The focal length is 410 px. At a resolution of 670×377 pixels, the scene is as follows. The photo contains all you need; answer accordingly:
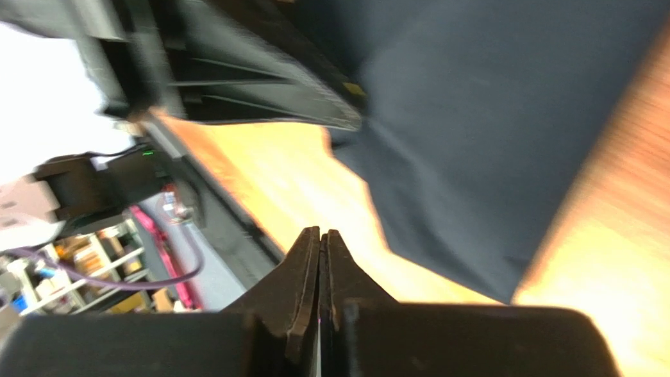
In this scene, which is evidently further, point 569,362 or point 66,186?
point 66,186

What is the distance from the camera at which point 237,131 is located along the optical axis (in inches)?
12.41

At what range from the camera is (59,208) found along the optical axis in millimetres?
420

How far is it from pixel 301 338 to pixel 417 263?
0.510 feet

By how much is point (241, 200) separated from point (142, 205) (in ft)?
1.755

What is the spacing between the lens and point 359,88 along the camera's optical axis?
0.185 meters

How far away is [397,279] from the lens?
0.238m

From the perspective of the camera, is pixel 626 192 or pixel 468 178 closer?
pixel 626 192

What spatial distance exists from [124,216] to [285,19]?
0.415 m

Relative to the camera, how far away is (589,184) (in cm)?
13.0

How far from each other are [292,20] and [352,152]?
0.235 ft

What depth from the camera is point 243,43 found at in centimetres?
15.7

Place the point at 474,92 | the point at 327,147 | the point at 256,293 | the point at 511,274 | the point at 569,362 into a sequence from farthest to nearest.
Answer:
the point at 327,147 > the point at 511,274 > the point at 474,92 > the point at 256,293 > the point at 569,362

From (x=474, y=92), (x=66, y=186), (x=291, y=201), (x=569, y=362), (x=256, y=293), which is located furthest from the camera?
(x=66, y=186)

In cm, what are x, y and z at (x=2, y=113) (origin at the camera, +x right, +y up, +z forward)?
(-51.9, 11.8, 62.0)

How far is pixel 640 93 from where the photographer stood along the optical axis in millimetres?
109

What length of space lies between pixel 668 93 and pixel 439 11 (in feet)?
0.230

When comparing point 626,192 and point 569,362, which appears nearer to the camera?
point 569,362

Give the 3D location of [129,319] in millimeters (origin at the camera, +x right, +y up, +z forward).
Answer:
(-17, -11, 33)

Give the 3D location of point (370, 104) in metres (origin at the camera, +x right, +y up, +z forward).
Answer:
(0.016, 0.038, 0.186)

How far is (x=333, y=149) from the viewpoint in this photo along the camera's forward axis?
0.223 m

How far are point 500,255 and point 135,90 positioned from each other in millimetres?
162

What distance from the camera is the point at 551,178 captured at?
0.453 feet
